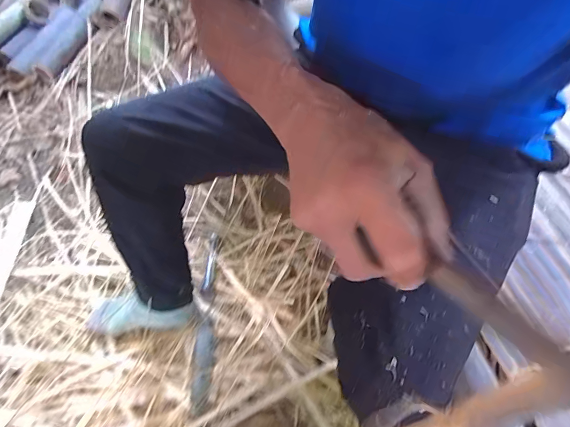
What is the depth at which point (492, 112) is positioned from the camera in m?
0.432

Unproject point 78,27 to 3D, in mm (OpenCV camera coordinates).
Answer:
(-705, -636, 1178)

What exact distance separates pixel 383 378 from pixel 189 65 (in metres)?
1.038

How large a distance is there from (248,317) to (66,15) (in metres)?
1.228

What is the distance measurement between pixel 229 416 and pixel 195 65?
0.963 meters

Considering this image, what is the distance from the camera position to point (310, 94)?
255mm

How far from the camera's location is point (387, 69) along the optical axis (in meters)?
0.326

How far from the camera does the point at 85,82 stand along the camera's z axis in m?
1.072

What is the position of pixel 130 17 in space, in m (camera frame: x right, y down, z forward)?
(-0.542, -0.686, 1.216)

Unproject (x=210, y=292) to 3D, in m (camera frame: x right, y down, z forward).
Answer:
(-0.173, 0.183, 0.813)

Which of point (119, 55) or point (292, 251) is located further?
point (119, 55)

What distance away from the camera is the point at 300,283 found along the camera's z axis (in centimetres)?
82.1

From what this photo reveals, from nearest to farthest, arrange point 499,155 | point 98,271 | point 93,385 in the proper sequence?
point 499,155 < point 93,385 < point 98,271

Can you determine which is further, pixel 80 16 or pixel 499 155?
pixel 80 16

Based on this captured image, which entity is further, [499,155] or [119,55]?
[119,55]

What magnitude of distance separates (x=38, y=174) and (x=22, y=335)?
44.9 cm

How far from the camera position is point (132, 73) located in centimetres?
109.7

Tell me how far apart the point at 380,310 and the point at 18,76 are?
52.27 inches

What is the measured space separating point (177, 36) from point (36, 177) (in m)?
0.621

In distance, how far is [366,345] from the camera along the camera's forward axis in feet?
1.230

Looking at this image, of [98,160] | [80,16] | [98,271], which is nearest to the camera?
[98,160]

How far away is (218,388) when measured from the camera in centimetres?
68.4

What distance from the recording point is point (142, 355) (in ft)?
2.387
